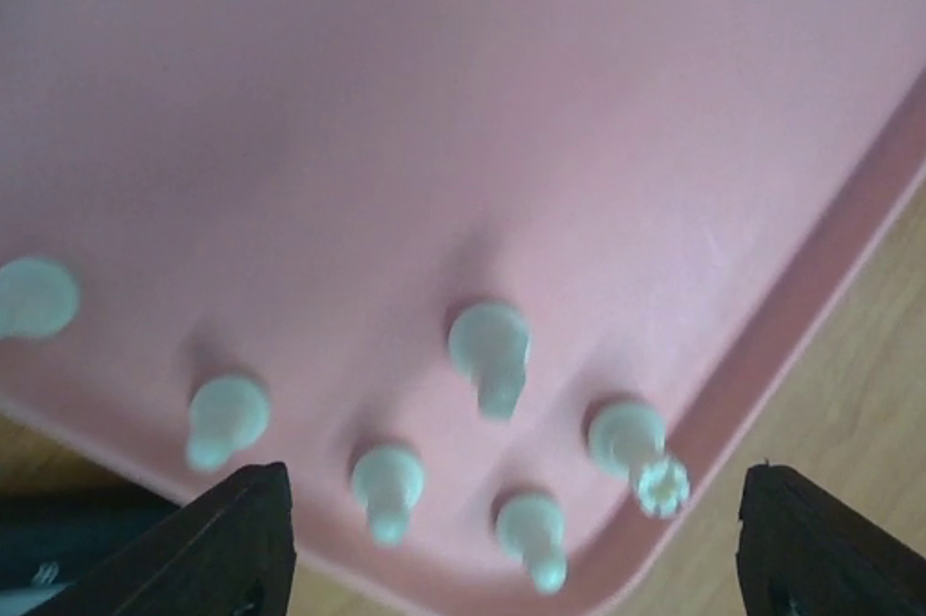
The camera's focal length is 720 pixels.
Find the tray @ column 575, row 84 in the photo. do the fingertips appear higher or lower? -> Lower.
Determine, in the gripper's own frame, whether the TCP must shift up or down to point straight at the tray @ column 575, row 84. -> Up.
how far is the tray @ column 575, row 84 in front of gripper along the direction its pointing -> 8.2 centimetres.
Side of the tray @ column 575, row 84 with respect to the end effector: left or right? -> Right.
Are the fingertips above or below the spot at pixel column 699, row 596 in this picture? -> Above.
